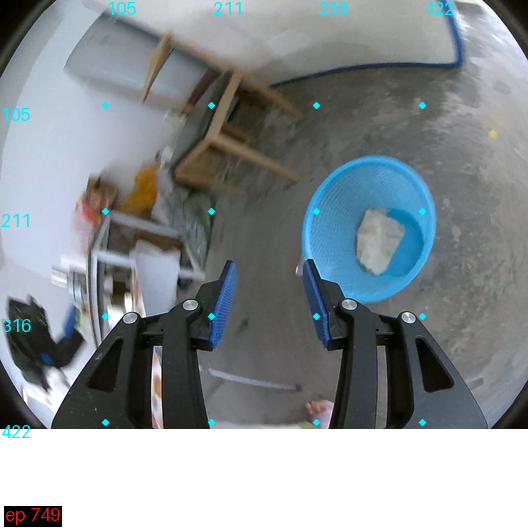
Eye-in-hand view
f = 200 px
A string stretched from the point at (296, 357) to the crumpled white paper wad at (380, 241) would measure 465 mm.
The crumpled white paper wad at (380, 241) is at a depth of 386 mm.
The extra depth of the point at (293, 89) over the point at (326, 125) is 256 mm.
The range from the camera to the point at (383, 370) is 345 mm.
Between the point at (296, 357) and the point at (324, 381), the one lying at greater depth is the point at (296, 357).
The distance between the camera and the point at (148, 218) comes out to 1594 mm.
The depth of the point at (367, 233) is 414 mm.
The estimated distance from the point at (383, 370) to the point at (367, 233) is 364 mm.
